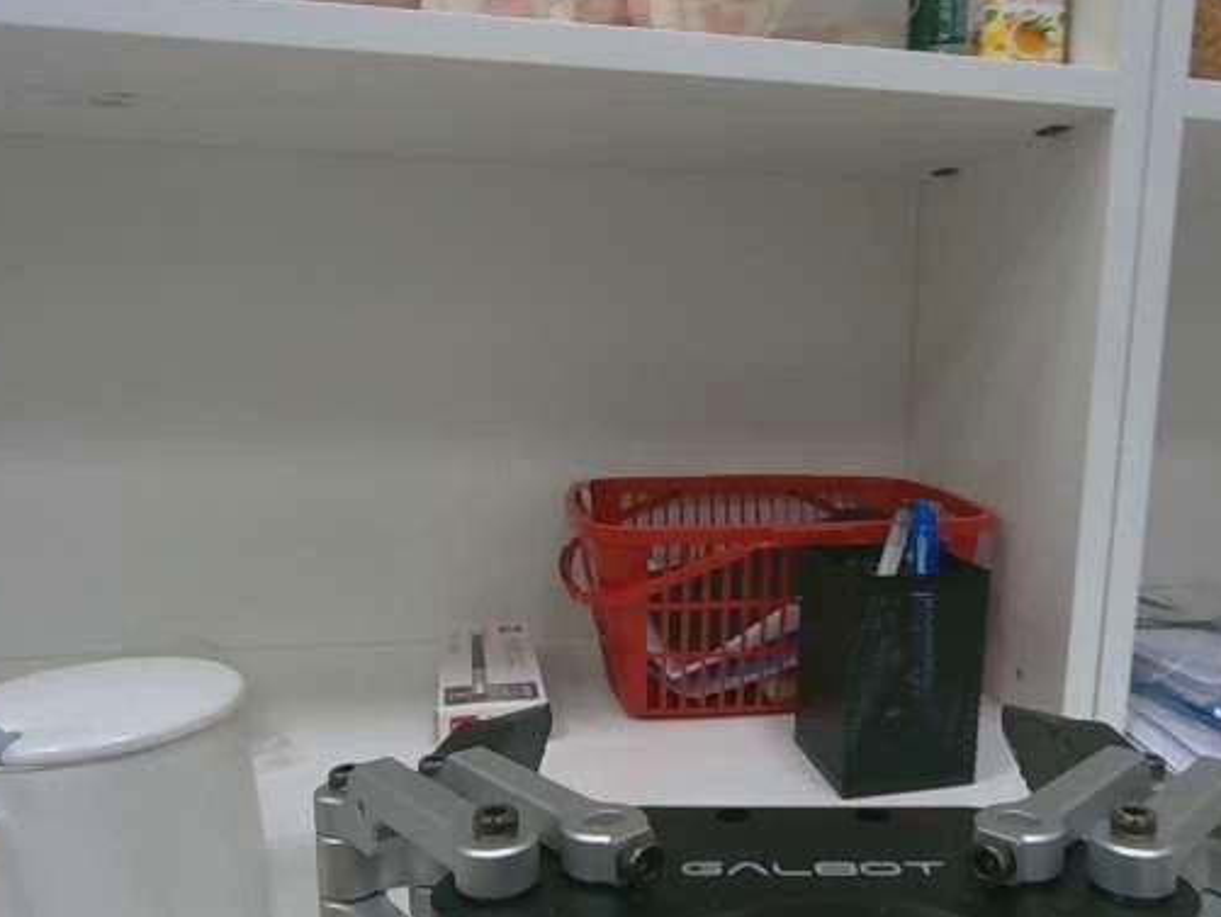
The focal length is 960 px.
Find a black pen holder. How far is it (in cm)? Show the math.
Location: (891, 672)
Edge pixels: (802, 671), (981, 674)
Size in the image = √((981 − 802)² + (674 − 671)²) = 179 px
Physical size ≈ 8.9 cm
Depth = focal length × physical size / size in the image = 960 × 8.9 / 179 = 47.7 cm
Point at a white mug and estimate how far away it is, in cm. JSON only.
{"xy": [103, 840], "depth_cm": 27.9}
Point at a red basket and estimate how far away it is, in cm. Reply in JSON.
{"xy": [718, 584], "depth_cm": 51.7}
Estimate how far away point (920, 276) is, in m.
0.686
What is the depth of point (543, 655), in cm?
64.5
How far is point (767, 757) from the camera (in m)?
0.498
